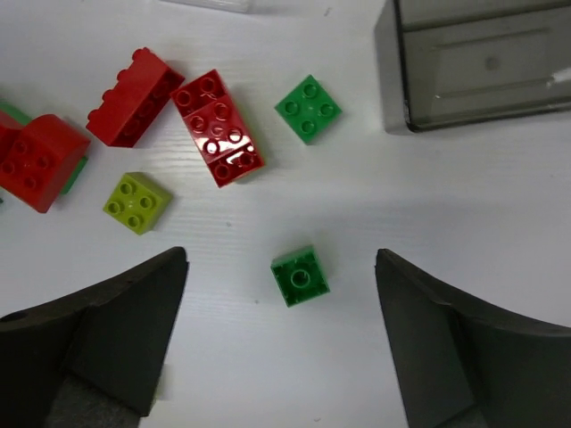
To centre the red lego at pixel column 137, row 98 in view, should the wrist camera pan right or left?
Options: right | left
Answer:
left
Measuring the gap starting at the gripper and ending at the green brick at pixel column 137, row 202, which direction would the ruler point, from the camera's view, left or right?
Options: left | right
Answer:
left
